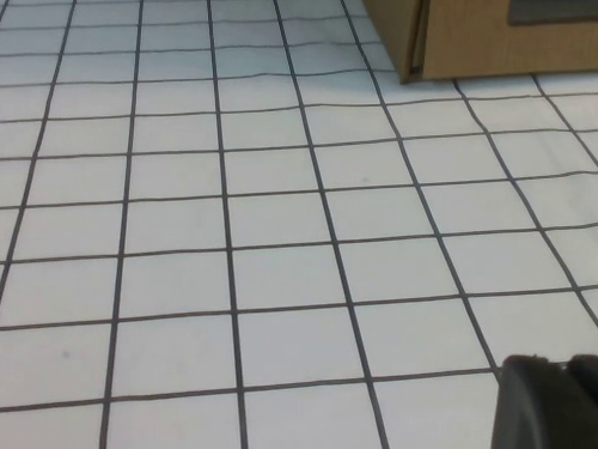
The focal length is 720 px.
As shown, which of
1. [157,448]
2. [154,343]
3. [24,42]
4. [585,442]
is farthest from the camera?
[24,42]

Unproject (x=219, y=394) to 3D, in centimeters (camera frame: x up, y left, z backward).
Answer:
(-6.1, 2.8, -25.6)

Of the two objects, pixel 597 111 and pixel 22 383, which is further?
pixel 597 111

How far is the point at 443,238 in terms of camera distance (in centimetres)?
32.7

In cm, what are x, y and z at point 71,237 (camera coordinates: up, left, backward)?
(-0.6, 10.1, -31.9)

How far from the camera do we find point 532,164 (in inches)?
14.64

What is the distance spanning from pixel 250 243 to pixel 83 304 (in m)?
0.076

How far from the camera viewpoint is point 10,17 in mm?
484

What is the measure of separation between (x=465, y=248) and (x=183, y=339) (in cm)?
13.1

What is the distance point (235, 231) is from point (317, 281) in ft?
0.157

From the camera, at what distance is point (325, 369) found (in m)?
0.267

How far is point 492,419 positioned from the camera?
252mm

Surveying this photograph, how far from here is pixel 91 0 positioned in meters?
0.508

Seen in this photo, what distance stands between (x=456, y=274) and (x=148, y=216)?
14.0cm

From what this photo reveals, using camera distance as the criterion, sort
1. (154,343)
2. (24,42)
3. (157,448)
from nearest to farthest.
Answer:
(157,448), (154,343), (24,42)

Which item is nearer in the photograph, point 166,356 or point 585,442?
point 585,442

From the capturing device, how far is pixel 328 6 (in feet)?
1.678

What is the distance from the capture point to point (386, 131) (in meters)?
0.393

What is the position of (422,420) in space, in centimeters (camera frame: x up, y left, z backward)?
(-6.8, -4.3, -25.1)

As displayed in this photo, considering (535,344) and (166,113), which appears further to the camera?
(166,113)

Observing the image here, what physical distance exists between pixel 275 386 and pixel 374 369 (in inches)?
1.48

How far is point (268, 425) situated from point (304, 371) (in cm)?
2.7

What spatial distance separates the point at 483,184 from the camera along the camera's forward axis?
1.175 ft
